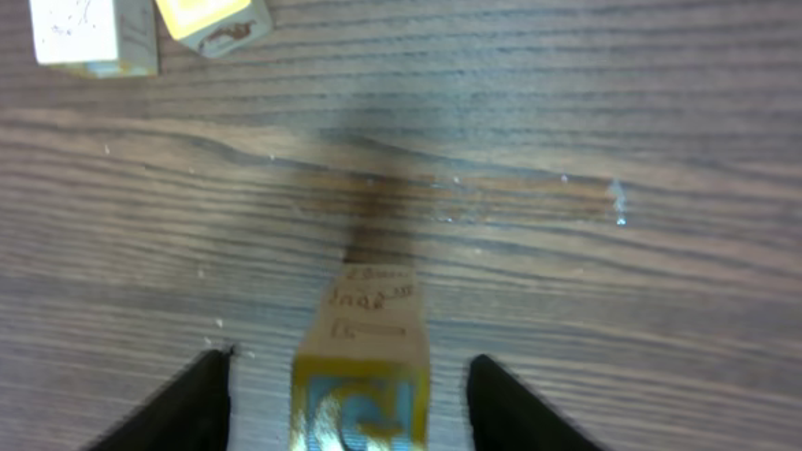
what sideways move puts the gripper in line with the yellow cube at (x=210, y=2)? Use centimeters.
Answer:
Left by 5.0 centimeters
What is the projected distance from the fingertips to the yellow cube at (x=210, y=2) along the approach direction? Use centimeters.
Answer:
About 9.0 centimeters
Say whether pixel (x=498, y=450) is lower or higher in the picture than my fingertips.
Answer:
Lower
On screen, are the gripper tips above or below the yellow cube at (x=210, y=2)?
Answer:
Below
